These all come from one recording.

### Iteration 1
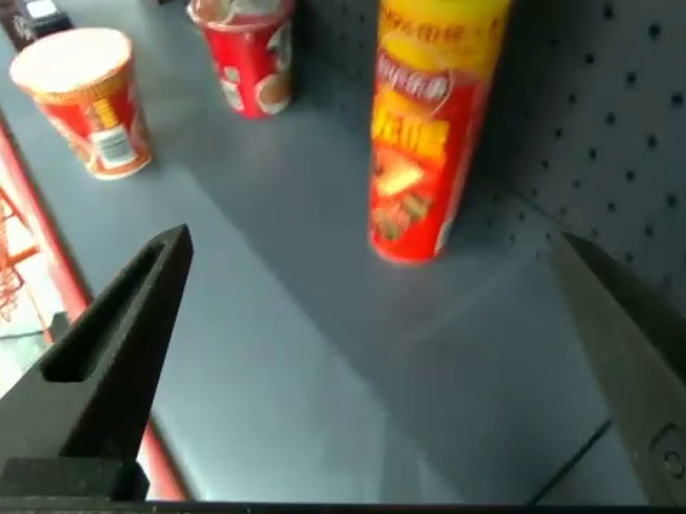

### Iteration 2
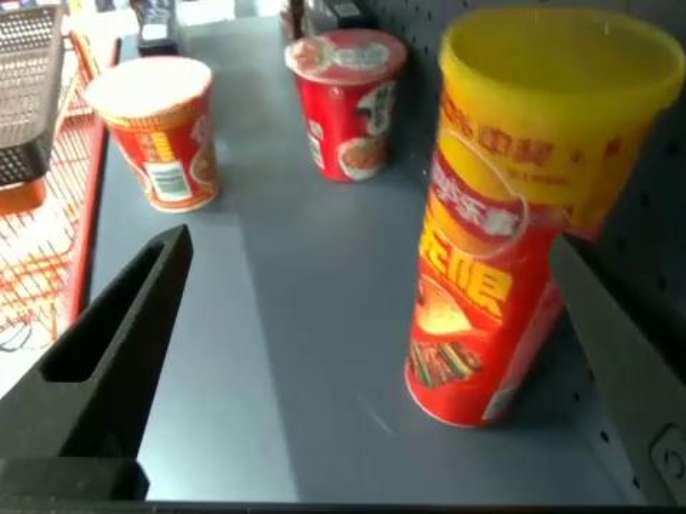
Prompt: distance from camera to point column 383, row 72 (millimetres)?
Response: 364 millimeters

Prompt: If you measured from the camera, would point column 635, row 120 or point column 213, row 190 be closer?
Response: Point column 635, row 120

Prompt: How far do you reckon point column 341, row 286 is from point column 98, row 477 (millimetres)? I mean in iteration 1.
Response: 318 millimeters

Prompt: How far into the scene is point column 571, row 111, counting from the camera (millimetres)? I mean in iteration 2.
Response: 135 millimeters

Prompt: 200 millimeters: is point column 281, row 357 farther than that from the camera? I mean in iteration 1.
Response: Yep

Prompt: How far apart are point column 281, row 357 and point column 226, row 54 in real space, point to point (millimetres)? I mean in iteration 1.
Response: 294 millimeters

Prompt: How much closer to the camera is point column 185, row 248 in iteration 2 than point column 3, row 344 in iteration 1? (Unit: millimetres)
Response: 1210 millimeters

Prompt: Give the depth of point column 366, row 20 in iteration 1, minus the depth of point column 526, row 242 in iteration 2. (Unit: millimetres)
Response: 226 millimeters

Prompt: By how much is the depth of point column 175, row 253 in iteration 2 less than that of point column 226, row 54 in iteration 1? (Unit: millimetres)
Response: 333 millimeters

